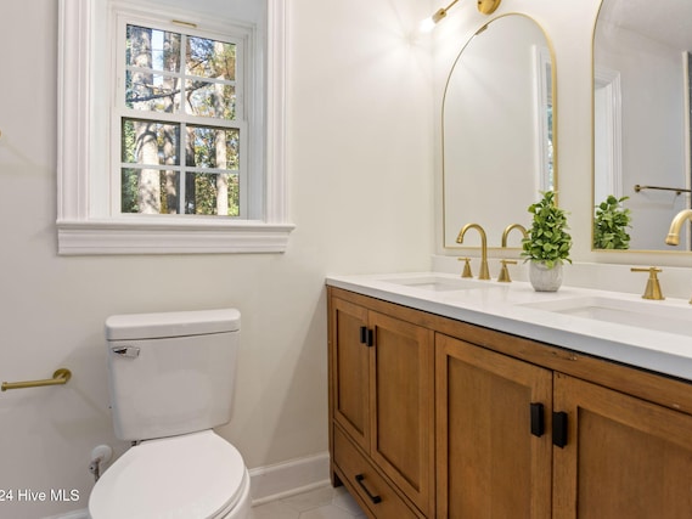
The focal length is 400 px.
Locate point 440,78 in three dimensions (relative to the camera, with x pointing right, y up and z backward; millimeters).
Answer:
(467, 890, -1937)

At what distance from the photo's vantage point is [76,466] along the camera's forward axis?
1.44 metres

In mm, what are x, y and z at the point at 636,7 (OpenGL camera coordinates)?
(852, 738, -1140)

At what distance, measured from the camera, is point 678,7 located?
1.05 meters

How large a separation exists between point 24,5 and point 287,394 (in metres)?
1.70

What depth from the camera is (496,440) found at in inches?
32.6

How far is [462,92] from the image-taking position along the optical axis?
1795mm

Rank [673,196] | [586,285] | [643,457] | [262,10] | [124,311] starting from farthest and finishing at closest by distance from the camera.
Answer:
1. [262,10]
2. [124,311]
3. [586,285]
4. [673,196]
5. [643,457]

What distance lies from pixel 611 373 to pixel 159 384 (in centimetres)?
125

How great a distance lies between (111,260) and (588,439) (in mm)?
1530

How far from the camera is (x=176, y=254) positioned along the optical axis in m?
1.55

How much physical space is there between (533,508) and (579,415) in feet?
0.72

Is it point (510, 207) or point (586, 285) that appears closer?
point (586, 285)

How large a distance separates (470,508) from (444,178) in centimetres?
142

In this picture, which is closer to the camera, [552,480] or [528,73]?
[552,480]

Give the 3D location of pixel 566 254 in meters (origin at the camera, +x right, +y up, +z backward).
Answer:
(0.66, 0.02, -1.18)

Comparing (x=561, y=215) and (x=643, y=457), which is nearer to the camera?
(x=643, y=457)

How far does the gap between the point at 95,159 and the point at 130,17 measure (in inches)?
27.7

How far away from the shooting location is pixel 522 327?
0.75 metres

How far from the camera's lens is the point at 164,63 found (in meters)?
1.82

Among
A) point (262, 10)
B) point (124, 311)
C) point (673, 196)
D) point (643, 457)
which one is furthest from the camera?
point (262, 10)

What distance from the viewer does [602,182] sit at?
1.23 meters

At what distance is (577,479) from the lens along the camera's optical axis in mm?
656
